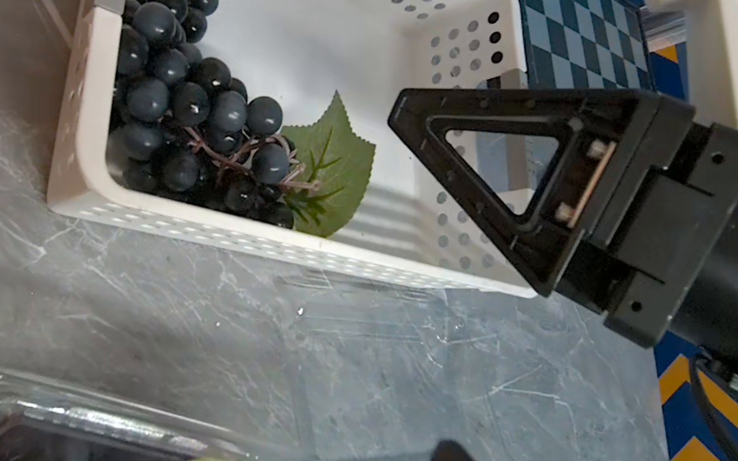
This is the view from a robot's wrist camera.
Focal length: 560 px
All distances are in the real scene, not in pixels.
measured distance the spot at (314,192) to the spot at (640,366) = 49.3 cm
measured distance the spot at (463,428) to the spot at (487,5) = 28.4 cm
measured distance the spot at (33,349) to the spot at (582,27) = 58.9 cm
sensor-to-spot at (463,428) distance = 43.7 cm
